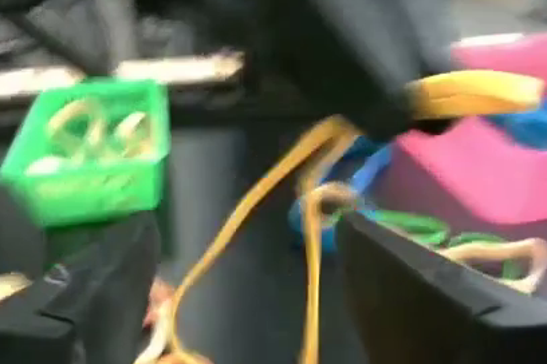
Should the robot move its gripper left or right to get away from the bright green basket at x=97, y=190?
right
Keeping the gripper fixed, does the magenta basket at x=516, y=184 need to slide rightward to come in line with it?
No.
